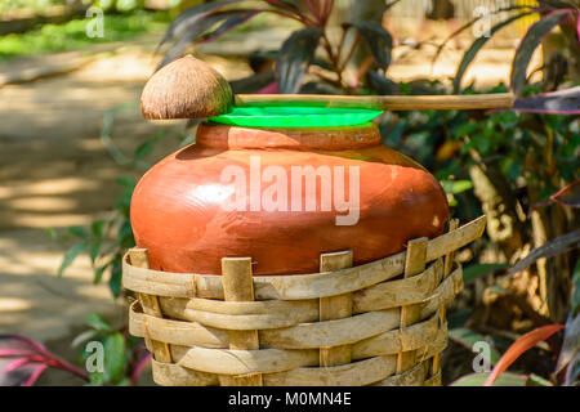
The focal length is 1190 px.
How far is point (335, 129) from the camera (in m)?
1.438
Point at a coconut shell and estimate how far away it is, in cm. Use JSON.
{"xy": [186, 92], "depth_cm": 138.9}
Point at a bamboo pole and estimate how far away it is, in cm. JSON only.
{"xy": [384, 101], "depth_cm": 148.6}
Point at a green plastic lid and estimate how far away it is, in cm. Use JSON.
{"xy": [295, 116], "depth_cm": 143.4}
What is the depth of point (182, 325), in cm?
141.2
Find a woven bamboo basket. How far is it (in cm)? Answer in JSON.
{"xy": [302, 319], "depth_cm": 138.7}
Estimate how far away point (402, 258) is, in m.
1.422
